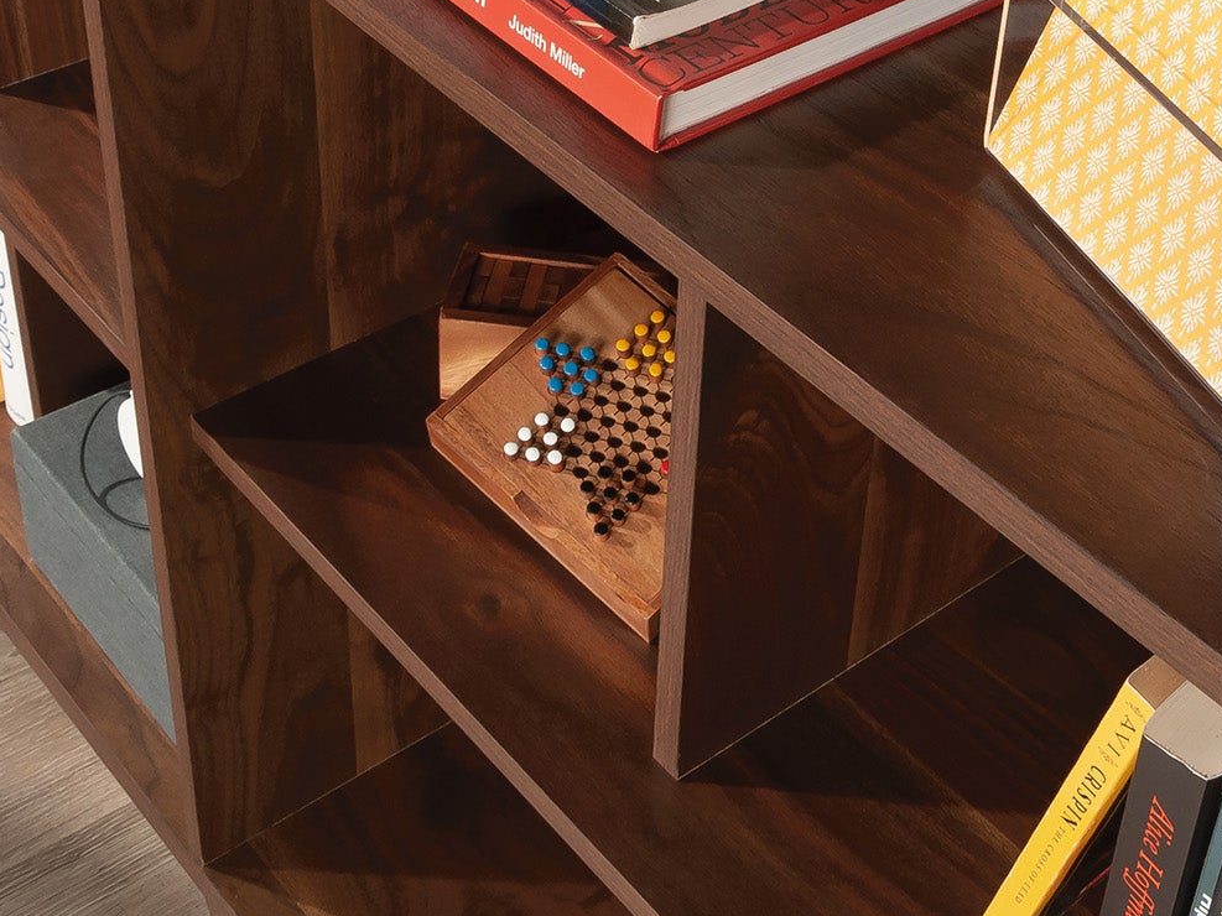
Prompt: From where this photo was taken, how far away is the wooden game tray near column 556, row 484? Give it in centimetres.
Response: 125.0 cm

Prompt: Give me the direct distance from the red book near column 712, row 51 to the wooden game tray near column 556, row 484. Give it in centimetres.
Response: 34.0 cm

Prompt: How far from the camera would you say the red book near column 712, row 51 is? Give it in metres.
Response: 0.975 m

